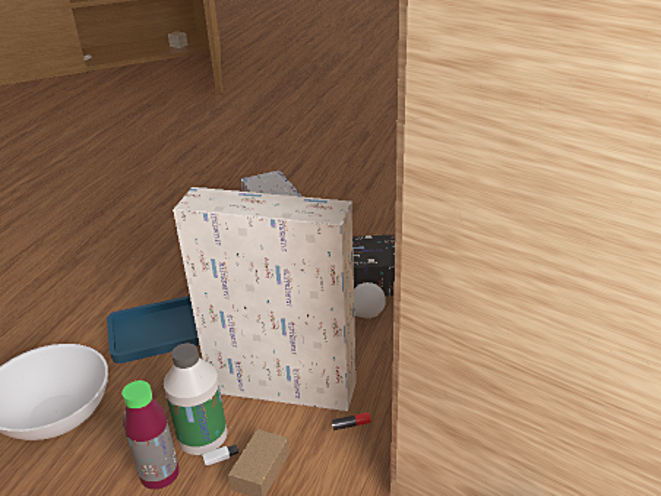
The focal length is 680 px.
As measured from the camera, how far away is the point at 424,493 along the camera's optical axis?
0.742 m

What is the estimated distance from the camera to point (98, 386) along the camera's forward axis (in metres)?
0.947

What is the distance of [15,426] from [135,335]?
0.700 feet

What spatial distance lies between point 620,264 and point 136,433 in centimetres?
55.8

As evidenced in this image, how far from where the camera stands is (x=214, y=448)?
87.2cm

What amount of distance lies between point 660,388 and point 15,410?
0.809 m

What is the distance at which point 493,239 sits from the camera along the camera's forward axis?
1.717 ft

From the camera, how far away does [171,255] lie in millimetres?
1253

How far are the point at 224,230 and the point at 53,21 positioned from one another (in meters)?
1.498

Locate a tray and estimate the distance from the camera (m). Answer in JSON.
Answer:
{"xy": [151, 329], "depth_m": 1.075}

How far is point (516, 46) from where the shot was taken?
44.0 cm

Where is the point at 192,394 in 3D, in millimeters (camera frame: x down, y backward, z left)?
(174, -813, 163)

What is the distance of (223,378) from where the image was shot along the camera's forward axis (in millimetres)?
936

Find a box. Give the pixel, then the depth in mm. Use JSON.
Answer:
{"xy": [259, 464], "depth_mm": 813}

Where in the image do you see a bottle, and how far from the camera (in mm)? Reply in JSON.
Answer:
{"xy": [149, 436], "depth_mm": 779}

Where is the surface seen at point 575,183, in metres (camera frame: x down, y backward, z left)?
(-0.044, -0.458, -0.169)

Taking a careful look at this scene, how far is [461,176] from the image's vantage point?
0.515m
